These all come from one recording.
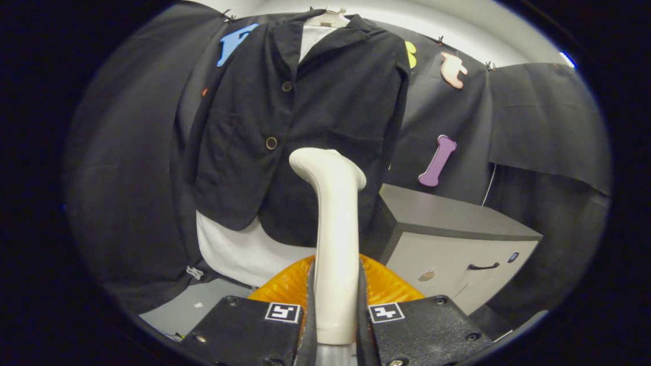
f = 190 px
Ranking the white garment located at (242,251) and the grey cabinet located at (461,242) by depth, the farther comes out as the white garment.
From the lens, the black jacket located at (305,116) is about 30.5 centimetres away.
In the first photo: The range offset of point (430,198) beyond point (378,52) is 18.5 centimetres.
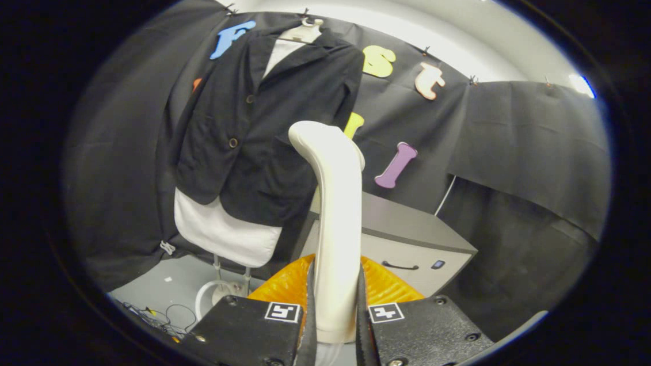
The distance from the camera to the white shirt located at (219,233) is 43.3 centimetres.
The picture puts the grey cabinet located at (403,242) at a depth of 39.3 centimetres.
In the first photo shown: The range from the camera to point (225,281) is 112.2 centimetres.
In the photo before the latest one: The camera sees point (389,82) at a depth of 30.6 centimetres.
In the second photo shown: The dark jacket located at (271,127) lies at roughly 40.3 centimetres from the camera.
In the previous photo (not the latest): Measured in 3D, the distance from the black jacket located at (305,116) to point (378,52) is 24.5 centimetres.
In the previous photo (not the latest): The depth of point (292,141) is 30.8 centimetres.
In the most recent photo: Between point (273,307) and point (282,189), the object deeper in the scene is point (282,189).
